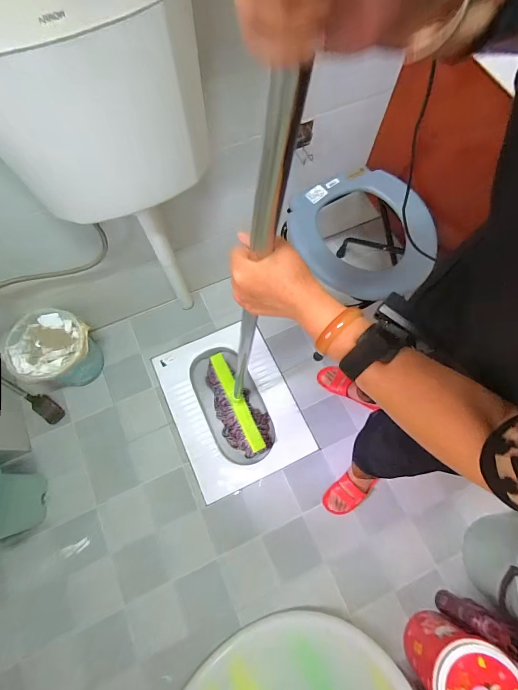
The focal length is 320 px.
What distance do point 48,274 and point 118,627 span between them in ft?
3.45

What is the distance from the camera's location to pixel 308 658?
838mm

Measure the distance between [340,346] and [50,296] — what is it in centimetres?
101.7

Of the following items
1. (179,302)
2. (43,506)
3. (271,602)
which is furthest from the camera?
(179,302)

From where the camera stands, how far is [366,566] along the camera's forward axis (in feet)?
3.26

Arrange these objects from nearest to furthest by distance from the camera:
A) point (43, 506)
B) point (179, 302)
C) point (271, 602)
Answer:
point (271, 602) < point (43, 506) < point (179, 302)

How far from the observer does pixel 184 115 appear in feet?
2.07

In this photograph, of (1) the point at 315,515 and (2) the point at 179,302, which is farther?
(2) the point at 179,302

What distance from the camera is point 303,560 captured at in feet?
3.25

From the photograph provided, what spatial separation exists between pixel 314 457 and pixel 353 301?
56.4 cm

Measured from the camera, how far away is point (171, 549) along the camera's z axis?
101.1 centimetres

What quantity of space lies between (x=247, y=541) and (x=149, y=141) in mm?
1110

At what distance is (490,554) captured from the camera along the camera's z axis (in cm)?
94.8

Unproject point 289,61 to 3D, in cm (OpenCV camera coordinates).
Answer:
(1.5, -14.0, 16.4)

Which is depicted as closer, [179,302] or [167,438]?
[167,438]

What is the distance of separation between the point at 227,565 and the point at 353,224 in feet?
4.60

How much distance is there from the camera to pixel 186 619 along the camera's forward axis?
0.94 metres

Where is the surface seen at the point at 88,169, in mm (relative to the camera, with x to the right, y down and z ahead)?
(-335, -344, 640)

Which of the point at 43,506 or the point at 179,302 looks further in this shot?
the point at 179,302

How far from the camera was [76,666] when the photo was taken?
894mm

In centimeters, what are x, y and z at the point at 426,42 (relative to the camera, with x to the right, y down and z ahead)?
(9.9, -17.8, 19.7)

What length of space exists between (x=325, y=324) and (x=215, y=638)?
106.1 cm

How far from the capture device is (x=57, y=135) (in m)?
0.58
